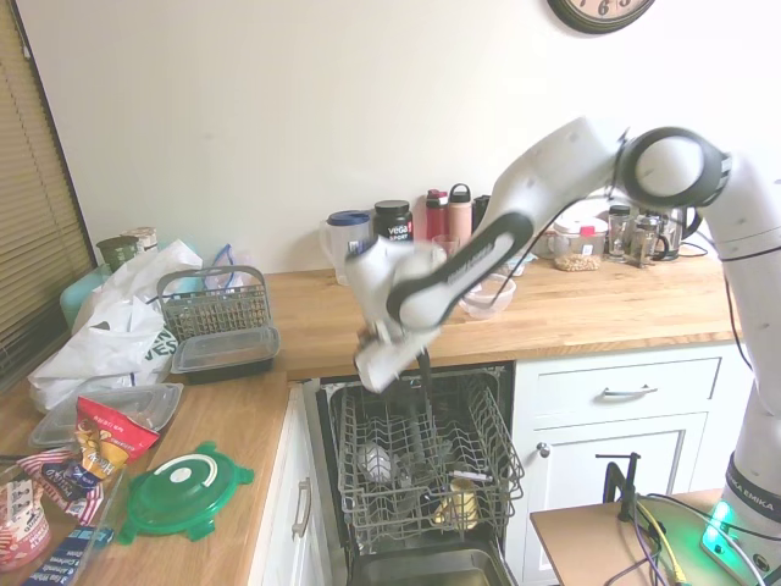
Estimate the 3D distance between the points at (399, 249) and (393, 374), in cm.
24.5
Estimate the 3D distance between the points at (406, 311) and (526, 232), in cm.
21.2
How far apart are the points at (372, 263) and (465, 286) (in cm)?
16.9
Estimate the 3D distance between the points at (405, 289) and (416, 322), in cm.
5.5
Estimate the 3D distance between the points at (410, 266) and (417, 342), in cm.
21.1
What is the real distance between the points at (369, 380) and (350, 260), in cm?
22.7
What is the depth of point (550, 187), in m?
0.687
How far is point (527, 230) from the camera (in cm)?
69.3
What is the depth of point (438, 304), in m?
0.735
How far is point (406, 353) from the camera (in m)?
0.927
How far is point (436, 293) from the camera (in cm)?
72.9
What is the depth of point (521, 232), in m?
0.692
